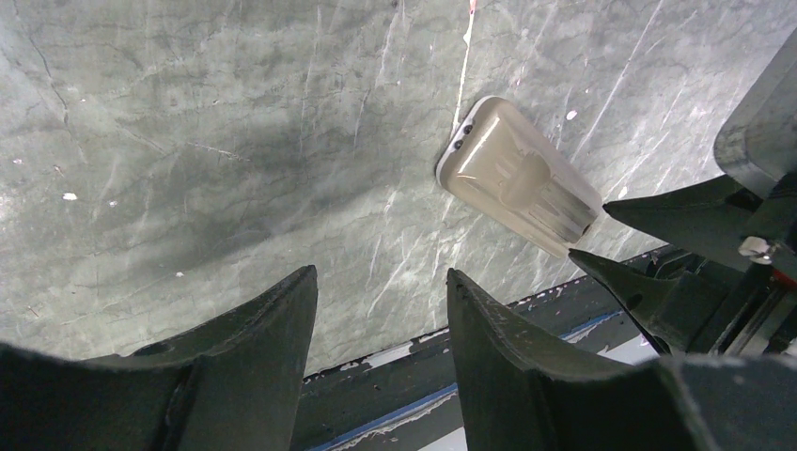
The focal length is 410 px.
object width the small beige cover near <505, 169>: 0.048 meters
